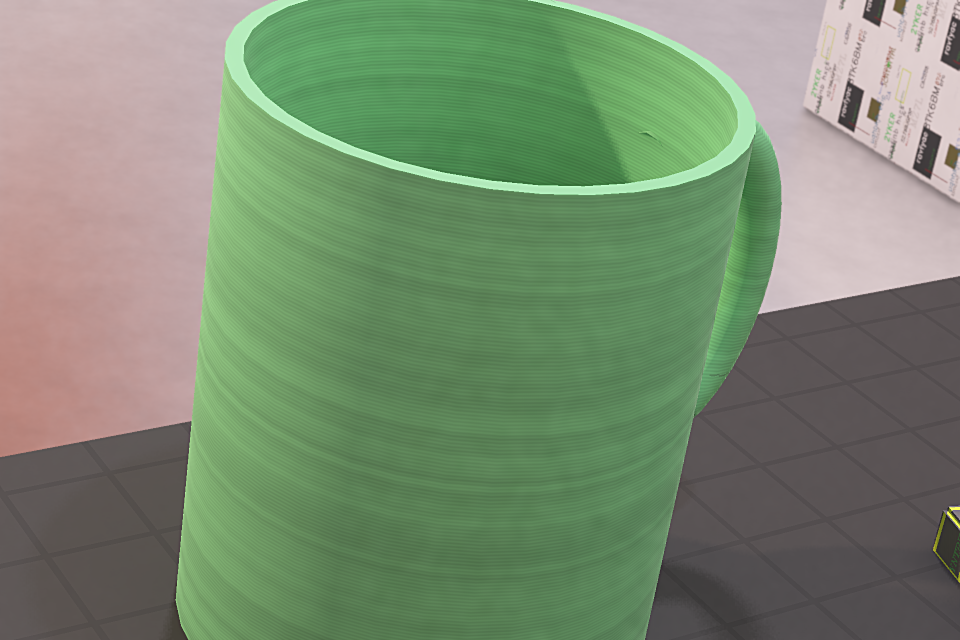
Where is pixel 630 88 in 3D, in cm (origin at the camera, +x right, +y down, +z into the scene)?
(2.7, -4.2, 39.1)

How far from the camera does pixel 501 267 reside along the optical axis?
324 millimetres

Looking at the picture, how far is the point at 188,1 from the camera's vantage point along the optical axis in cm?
301.5

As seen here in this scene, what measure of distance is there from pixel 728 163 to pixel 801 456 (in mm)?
152

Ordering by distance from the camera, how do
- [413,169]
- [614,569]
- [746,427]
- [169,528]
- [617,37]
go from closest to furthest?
[413,169] → [614,569] → [617,37] → [169,528] → [746,427]

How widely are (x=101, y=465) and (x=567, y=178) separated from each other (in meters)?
0.112

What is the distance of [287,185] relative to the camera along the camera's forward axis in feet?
1.087

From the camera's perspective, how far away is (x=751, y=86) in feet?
9.953

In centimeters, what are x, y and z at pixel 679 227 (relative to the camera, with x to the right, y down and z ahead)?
(3.1, -1.4, 33.4)

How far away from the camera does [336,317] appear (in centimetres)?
33.4

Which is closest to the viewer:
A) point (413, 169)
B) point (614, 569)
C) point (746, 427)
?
point (413, 169)

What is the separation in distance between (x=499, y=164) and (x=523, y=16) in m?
0.030

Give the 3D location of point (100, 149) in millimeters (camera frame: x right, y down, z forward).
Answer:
(-450, -202, 2543)

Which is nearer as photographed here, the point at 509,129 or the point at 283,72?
the point at 283,72

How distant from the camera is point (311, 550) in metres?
0.354

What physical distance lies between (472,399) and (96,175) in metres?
2.197

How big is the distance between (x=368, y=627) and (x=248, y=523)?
0.027 meters

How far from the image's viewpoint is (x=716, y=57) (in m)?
3.118

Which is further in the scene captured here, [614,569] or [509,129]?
[509,129]

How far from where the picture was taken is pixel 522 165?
0.408m

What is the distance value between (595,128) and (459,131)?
2.6 centimetres

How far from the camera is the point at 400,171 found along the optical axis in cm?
31.9
